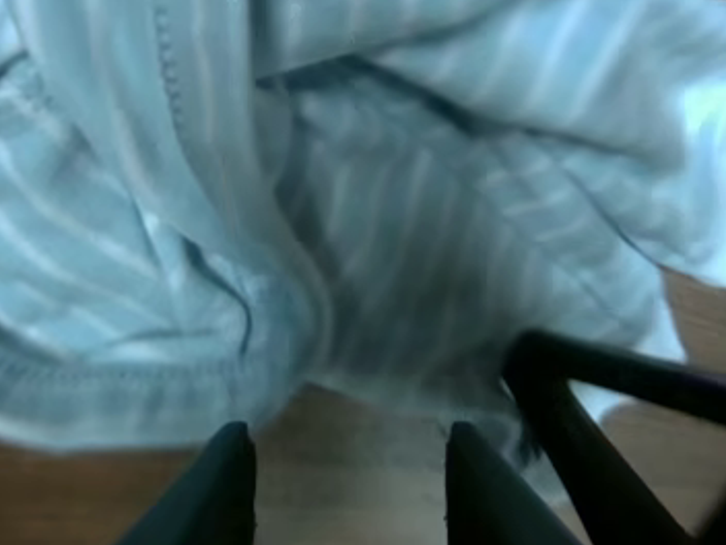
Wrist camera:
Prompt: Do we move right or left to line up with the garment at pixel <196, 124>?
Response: Left for the garment at pixel <196, 124>.

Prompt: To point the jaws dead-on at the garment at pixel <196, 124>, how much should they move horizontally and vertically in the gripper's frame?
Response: Move the gripper 1.0 in to the left and 1.5 in up.

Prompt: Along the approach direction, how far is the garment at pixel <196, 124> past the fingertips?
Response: That'd be 1.3 in.

